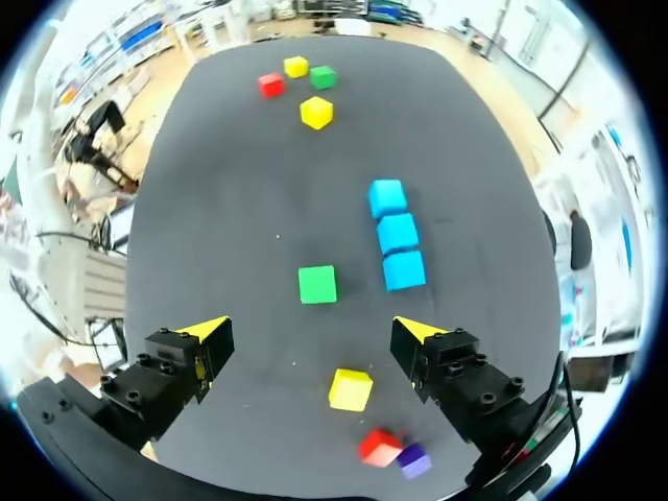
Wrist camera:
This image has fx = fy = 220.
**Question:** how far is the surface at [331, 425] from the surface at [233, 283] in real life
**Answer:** 7.2 in.

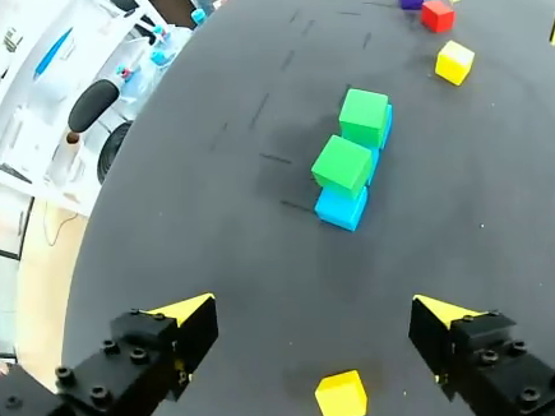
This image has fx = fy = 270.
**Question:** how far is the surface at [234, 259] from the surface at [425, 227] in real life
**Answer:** 6.6 in.

